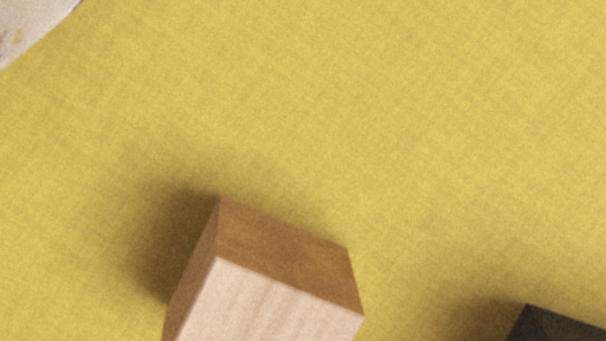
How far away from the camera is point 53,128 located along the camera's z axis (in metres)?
0.212

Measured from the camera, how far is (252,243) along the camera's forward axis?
0.202m

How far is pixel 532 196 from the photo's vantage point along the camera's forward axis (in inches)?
8.95

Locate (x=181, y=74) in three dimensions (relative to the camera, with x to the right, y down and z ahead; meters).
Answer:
(-0.031, -0.024, 0.210)

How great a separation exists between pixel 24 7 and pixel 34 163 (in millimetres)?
101

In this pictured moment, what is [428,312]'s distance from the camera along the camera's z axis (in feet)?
0.780

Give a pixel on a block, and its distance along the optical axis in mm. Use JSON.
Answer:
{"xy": [257, 320], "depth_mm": 192}

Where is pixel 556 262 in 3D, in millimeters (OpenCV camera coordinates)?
(71, 26, 235)

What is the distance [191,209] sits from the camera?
22.3 cm

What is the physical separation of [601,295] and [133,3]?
15.3 cm

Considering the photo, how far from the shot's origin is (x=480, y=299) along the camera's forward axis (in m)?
0.237

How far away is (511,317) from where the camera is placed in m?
0.240

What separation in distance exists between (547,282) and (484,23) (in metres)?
0.078

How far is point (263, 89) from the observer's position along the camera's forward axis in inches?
8.36

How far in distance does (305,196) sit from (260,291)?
41 millimetres
